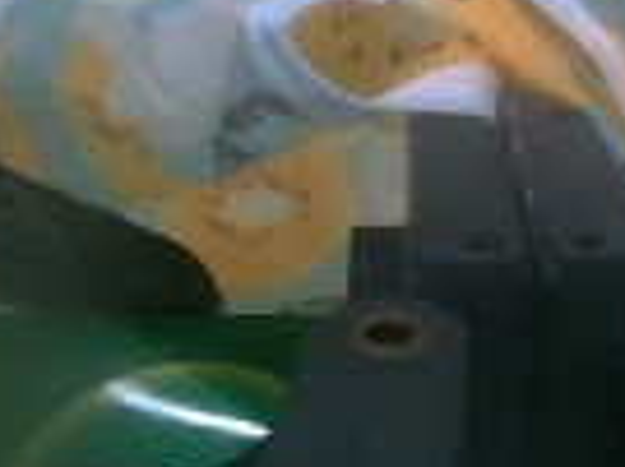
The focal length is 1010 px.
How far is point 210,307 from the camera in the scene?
161mm

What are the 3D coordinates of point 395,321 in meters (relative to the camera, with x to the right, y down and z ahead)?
(0.006, 0.006, 0.072)

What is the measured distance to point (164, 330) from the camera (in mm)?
148

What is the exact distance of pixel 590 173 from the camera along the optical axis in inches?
3.52

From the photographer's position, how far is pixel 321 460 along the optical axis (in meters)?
0.060

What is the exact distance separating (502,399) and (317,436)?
2.3 centimetres

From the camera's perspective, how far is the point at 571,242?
3.11 inches

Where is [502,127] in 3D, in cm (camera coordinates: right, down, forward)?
(2.0, -1.1, 10.3)

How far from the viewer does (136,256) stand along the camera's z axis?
0.154 m

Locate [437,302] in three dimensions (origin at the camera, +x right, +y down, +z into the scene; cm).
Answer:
(1.0, 0.5, 7.9)

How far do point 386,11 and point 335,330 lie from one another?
0.261ft

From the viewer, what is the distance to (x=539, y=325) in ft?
0.261

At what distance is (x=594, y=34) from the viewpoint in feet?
0.504

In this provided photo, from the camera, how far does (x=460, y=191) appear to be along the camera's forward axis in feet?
0.292
